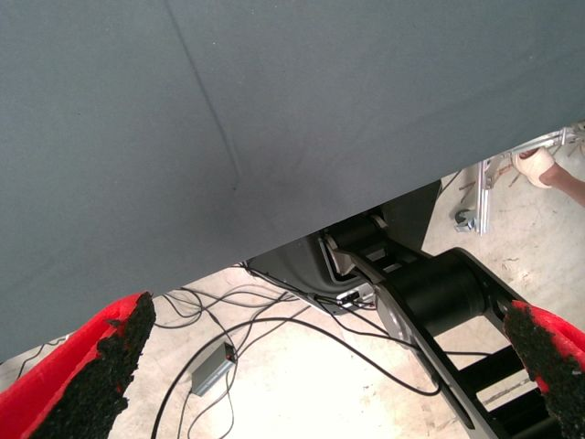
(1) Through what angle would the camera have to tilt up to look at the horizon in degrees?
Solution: 62
